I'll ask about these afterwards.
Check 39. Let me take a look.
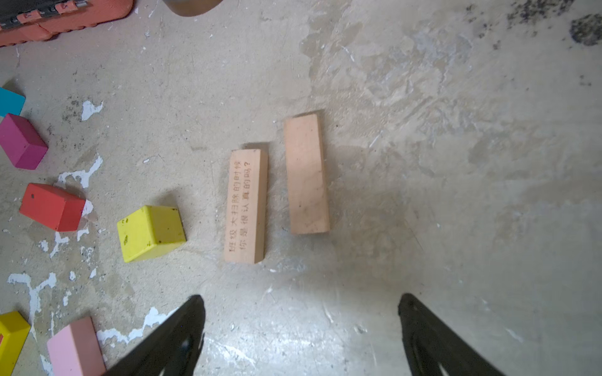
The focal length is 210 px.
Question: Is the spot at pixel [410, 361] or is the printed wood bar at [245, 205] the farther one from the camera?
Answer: printed wood bar at [245, 205]

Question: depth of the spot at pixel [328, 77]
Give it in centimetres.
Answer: 16.2

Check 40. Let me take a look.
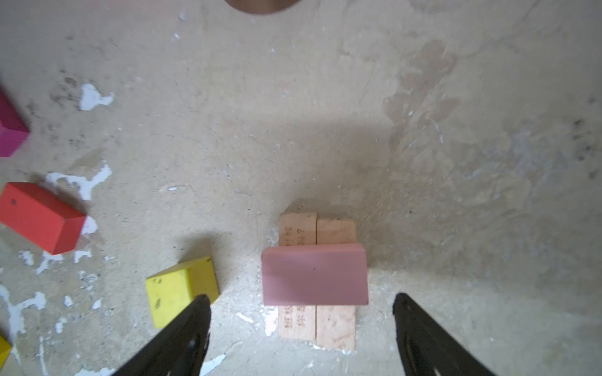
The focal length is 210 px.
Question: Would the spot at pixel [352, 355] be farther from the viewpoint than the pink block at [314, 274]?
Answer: yes

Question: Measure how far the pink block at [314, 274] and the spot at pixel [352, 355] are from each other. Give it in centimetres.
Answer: 7.2

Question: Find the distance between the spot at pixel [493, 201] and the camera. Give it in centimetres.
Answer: 13.7

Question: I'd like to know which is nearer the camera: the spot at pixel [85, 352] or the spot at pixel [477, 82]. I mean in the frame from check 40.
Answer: spot at pixel [477, 82]

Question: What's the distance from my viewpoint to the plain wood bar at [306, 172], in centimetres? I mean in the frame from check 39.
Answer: 14.1

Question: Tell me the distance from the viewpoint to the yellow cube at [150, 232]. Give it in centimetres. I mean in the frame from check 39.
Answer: 14.7

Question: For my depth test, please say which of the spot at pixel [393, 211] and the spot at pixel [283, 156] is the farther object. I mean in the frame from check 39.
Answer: spot at pixel [283, 156]

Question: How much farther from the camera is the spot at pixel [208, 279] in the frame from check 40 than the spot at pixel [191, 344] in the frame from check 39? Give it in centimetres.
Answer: 6.1

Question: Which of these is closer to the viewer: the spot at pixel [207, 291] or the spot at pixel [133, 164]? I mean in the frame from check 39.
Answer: spot at pixel [207, 291]

